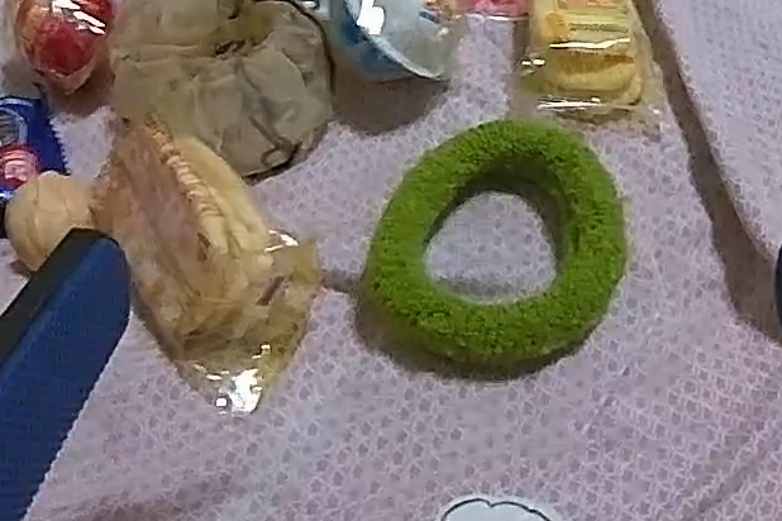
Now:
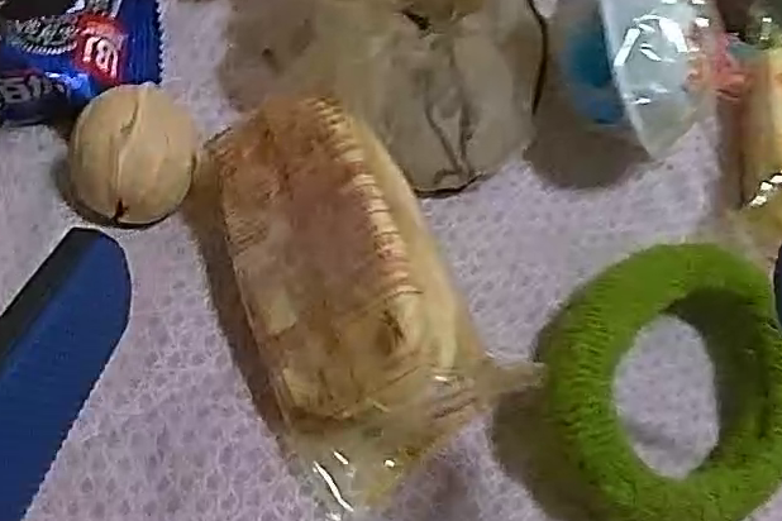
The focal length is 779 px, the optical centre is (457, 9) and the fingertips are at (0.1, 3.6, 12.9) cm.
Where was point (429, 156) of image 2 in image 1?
[254, 145]
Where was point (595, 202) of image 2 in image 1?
[406, 135]
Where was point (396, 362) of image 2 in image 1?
[213, 265]
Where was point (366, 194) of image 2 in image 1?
[176, 167]
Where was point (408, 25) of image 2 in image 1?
[214, 62]
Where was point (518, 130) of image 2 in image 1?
[319, 103]
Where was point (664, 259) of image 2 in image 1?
[457, 148]
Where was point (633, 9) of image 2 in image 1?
out of view
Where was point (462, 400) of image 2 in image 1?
[274, 278]
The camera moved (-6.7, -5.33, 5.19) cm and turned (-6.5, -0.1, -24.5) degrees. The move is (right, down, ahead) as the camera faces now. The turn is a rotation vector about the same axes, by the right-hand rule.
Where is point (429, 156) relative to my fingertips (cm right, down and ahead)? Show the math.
Same point in image 1: (254, 145)
Lens distortion: small
With the camera's turn undone = (254, 145) rotated by (6.5, 0.1, 24.5) degrees = (237, -37)
Parallax in y = -37 - 156 = -193 px
Pixels from centre = -37 - 9 = -46 px
Depth = (focal length * move down - pixels from centre * move ahead) / parallax = (779 * (-5.33) - (-46) * 5.19) / (-193) = (-4152.07 - (-238.74)) / (-193) = -3913.33 / (-193) = 20.3 cm
Right of the camera = (x - centre x) * depth / focal length = (429 - 457) * 20.3 / 779 = -0.7 cm
Down from the camera = (y - centre y) * depth / focal length = (156 - 9) * 20.3 / 779 = 3.8 cm
Offset = (right, down, depth) - fingertips = (-0.7, 3.8, 20.3) - (0.1, 3.6, 12.9) = (-0.8, 0.2, 7.4) cm
Would closing now pinch that exact spot? no
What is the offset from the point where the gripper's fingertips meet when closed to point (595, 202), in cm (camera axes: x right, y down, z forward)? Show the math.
Same point in image 1: (406, 135)
Lens distortion: small
With the camera's turn undone = (406, 135) rotated by (6.5, 0.1, 24.5) degrees = (379, 16)
Parallax in x = 379 - 595 = -216 px
Pixels from centre = 379 - 457 = -78 px
Depth = (focal length * move right - pixels from centre * move ahead) / parallax = (779 * (-6.7) - (-78) * 5.19) / (-216) = (-5219.3 - (-404.82)) / (-216) = -4814.48 / (-216) = 22.3 cm
Right of the camera ≈ 4.1 cm
Down from the camera ≈ 5.7 cm
Offset = (right, down, depth) - fingertips = (4.1, 5.7, 22.3) - (0.1, 3.6, 12.9) = (4.0, 2.1, 9.4) cm
Would closing now pinch that exact spot? no
